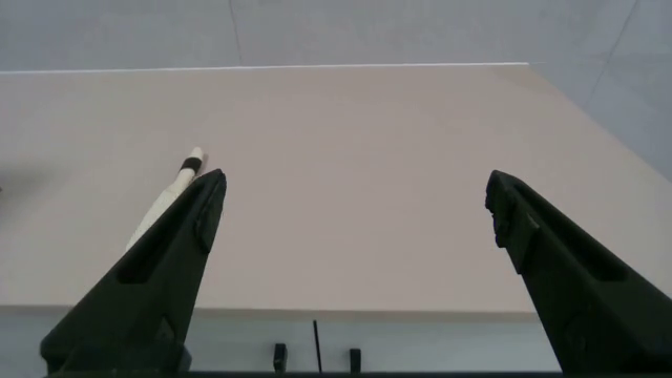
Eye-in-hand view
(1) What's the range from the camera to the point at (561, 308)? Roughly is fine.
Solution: 8cm
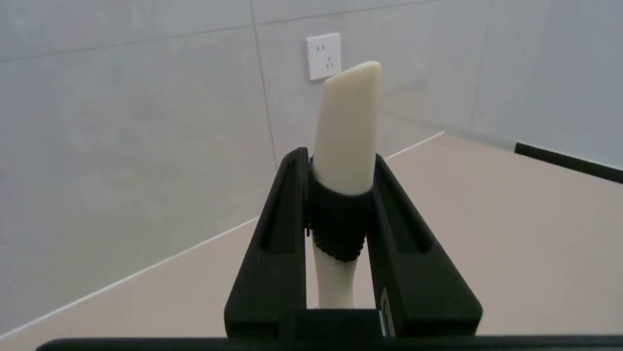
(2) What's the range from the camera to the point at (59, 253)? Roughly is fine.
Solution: 47cm
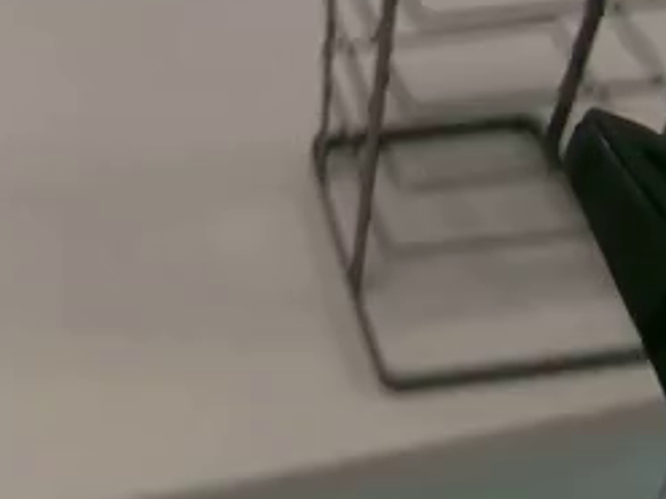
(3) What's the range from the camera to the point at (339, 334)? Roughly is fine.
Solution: 37cm
